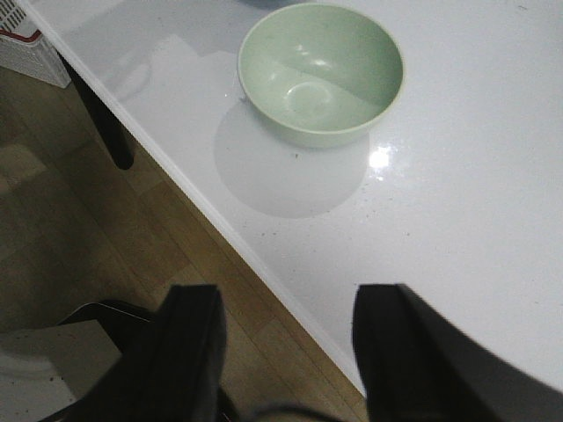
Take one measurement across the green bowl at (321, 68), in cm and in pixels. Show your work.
True size ≈ 12.8 cm
Opposite edges: (260, 20), (375, 120)
Apparent size = sqrt((375 - 260)^2 + (120 - 20)^2) = 152 px
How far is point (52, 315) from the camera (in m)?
1.08
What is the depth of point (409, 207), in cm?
36.1
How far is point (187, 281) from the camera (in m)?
1.12
